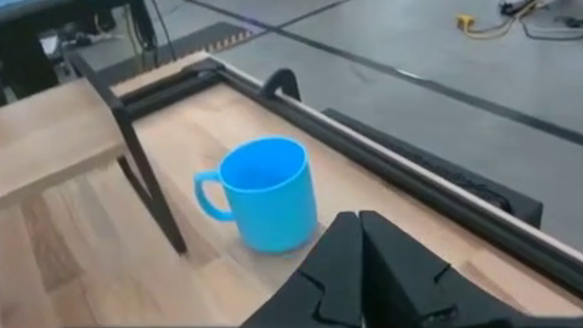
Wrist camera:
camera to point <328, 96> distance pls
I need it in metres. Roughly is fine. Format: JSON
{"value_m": 2.48}
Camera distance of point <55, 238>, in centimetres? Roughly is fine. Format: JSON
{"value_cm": 55}
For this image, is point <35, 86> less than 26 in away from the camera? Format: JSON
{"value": false}
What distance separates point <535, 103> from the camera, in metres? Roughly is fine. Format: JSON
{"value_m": 2.08}
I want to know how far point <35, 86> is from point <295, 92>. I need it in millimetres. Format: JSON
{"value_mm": 631}
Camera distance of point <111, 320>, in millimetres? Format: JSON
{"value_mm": 441}
